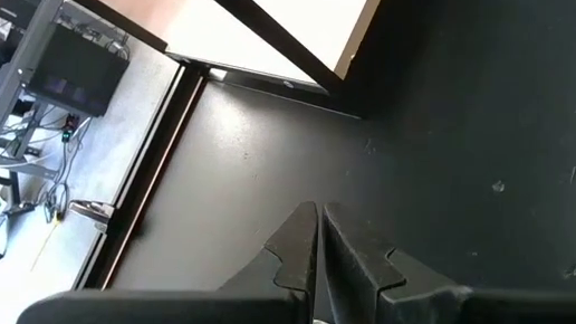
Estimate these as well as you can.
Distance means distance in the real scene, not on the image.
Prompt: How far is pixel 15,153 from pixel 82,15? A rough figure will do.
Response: Roughly 1.17 meters

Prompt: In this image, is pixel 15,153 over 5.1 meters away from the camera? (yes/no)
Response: No

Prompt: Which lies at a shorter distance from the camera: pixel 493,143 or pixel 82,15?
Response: Pixel 493,143

